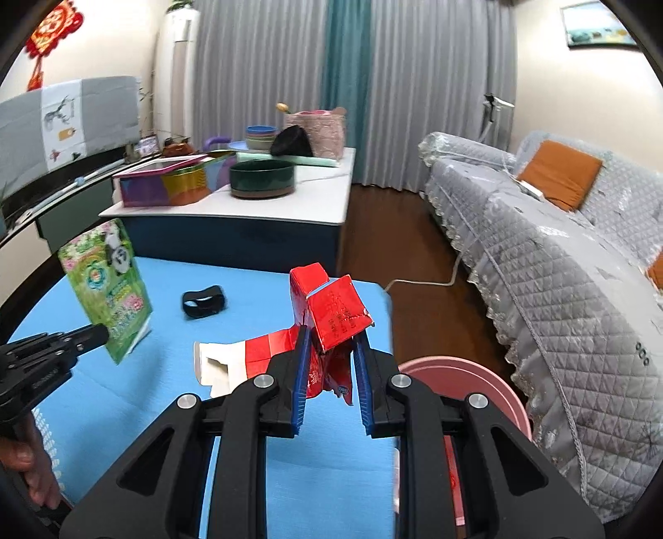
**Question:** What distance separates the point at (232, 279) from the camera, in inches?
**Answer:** 16.0

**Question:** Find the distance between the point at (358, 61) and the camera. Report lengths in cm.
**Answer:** 149.9

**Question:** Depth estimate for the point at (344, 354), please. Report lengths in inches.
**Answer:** 4.7

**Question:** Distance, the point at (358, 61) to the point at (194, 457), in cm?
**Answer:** 225.6

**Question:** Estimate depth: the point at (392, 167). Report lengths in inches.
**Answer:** 79.2

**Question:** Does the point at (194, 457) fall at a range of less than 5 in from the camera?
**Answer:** yes

